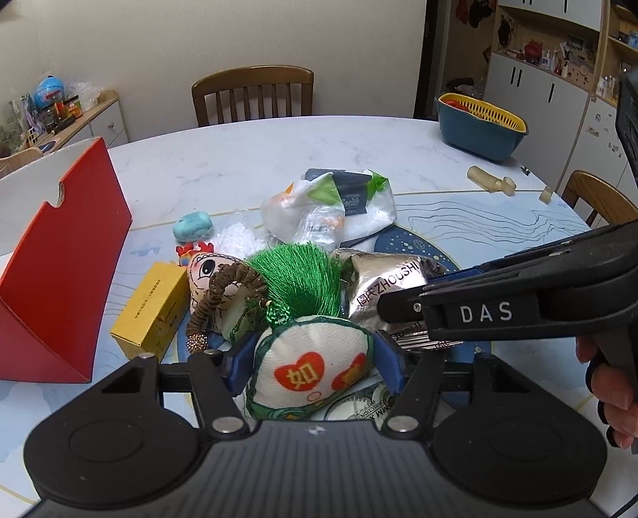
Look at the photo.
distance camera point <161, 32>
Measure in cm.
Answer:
73.6
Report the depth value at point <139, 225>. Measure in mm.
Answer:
294
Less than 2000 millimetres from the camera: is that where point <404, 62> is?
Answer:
yes
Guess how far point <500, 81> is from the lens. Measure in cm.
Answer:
170.9
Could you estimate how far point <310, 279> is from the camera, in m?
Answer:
0.186
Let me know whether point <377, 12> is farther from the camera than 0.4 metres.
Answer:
yes
